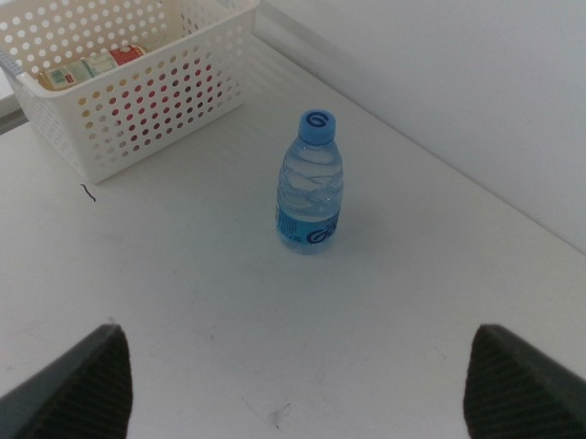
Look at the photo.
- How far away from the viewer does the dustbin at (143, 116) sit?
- About 0.612 metres.
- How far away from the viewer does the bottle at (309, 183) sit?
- About 0.505 metres.
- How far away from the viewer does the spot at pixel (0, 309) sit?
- About 0.534 metres.
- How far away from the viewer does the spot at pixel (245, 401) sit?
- About 0.496 metres.
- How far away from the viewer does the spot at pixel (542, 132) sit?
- About 0.577 metres.
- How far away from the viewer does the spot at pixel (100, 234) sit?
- About 0.596 metres.
